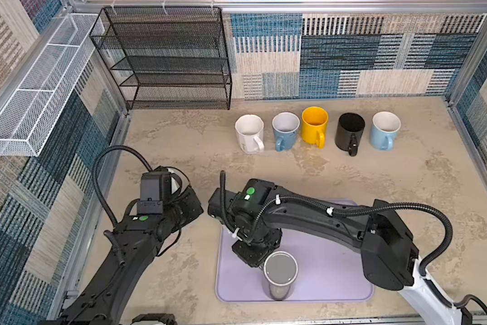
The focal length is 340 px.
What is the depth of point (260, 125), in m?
1.026
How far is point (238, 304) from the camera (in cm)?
81.3
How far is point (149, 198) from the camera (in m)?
0.665
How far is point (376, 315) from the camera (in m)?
0.809
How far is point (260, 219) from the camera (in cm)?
58.0
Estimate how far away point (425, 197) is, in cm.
99.0
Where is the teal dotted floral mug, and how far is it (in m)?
(285, 124), 1.070 m
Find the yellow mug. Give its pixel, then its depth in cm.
(314, 120), 104.7 cm
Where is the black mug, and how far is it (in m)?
(349, 129), 1.024 m
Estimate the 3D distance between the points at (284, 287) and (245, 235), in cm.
14.3
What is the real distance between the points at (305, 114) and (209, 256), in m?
0.493
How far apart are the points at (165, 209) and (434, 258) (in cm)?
50.5
